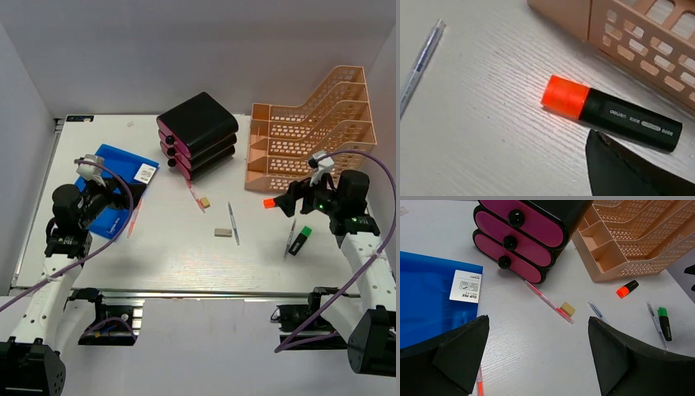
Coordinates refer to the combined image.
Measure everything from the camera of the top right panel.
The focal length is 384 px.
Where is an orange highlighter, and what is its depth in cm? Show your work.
Position in the image: (610, 114)
Endpoints: (544, 89), (678, 141)
Apparent size = √((678 - 544)² + (141 - 89)²) = 144 px
Actual size ≈ 10.6 cm
Distance = focal length × actual size / apparent size = 384 × 10.6 / 144 = 28.3 cm
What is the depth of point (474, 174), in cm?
31.0
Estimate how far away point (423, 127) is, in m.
0.33
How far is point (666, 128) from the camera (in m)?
0.28
